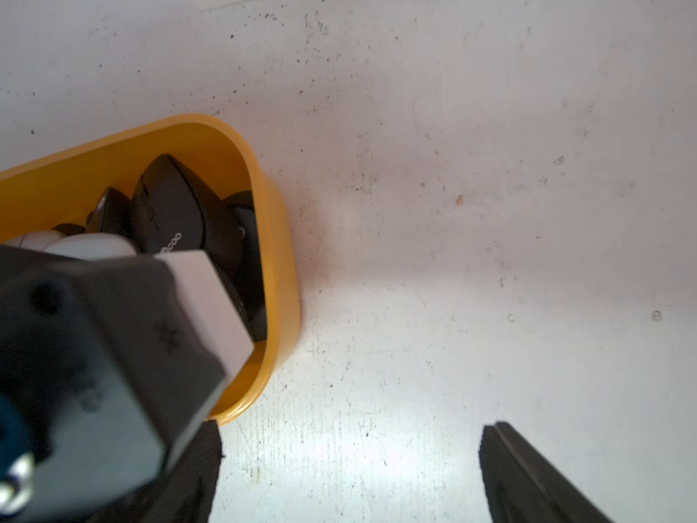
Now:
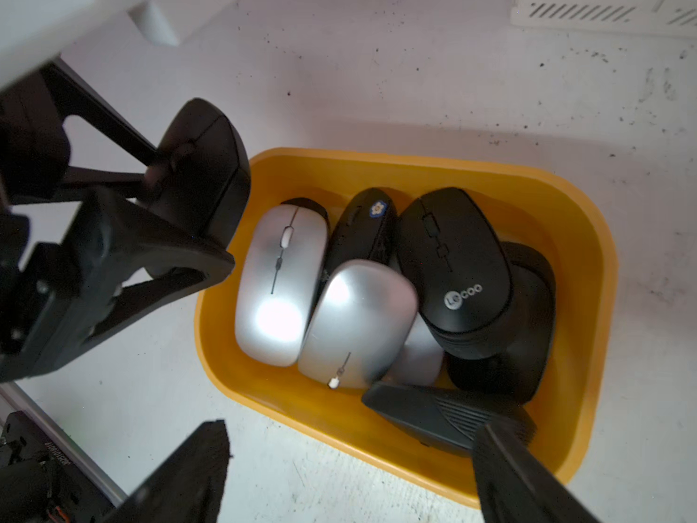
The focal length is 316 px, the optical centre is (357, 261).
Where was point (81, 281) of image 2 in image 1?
moved
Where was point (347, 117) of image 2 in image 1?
[89, 136]
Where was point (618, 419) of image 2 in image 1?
[365, 301]
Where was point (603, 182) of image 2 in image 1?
[301, 116]
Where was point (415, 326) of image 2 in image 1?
hidden
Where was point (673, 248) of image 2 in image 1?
[360, 148]
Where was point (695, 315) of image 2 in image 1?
[388, 194]
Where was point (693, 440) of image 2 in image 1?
[415, 291]
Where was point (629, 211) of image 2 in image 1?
[325, 132]
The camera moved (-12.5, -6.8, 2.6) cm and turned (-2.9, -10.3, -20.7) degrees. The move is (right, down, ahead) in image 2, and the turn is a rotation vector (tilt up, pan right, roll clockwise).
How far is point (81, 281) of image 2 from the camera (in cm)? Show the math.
Match in image 1: it moved, so can't triangulate
Depth: about 9.3 cm
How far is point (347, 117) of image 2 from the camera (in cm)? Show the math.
Match in image 1: (89, 136)
Lens distortion: small, but non-square pixels can throw off triangulation
Depth: about 28.6 cm
